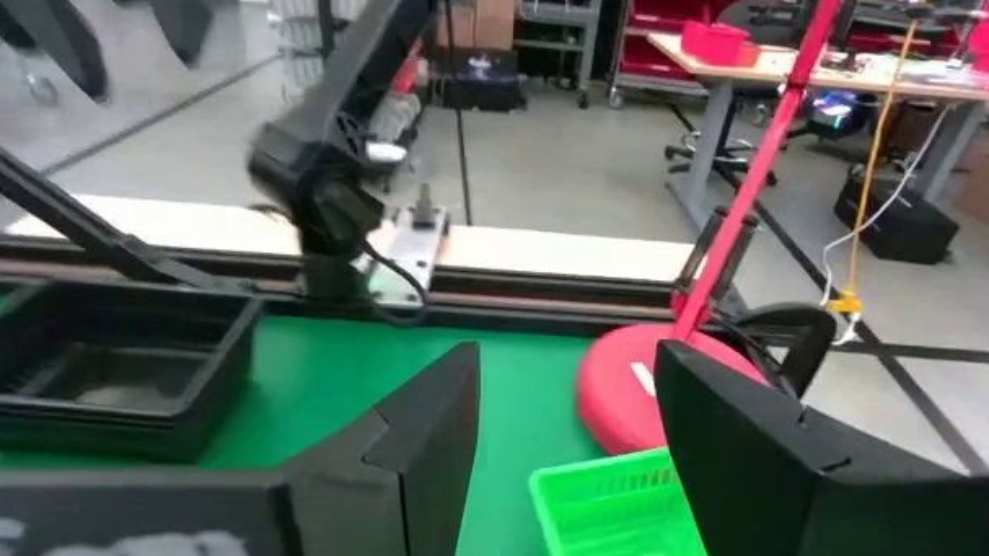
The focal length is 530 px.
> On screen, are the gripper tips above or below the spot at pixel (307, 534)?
above
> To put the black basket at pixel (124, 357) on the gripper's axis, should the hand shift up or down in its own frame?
down
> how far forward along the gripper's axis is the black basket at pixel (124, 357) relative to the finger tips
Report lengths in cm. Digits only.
23.1
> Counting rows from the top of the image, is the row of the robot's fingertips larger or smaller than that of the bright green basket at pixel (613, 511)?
smaller
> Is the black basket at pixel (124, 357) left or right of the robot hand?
left
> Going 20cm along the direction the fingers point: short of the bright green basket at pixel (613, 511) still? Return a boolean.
false
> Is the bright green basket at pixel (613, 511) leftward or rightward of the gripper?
right
